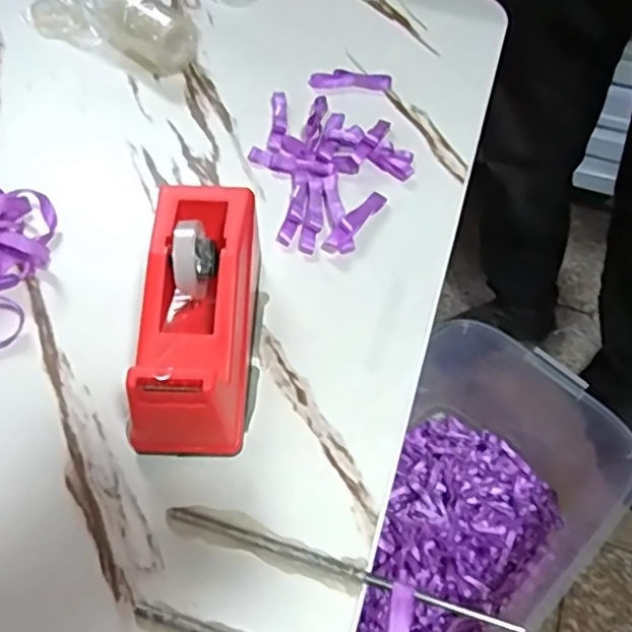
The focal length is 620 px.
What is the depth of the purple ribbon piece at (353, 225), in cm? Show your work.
Endpoints: (376, 192), (332, 253)
Physical size ~ 5.4 cm
Size in the image = sqrt((376 - 332)**2 + (253 - 192)**2) = 75 px
Depth = focal length * physical size / size in the image = 620 * 5.4 / 75 = 44.6 cm
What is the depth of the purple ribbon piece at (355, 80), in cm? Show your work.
Endpoints: (309, 78), (392, 81)
Physical size ~ 7.2 cm
Size in the image = sqrt((392 - 309)**2 + (81 - 78)**2) = 83 px
Depth = focal length * physical size / size in the image = 620 * 7.2 / 83 = 53.8 cm
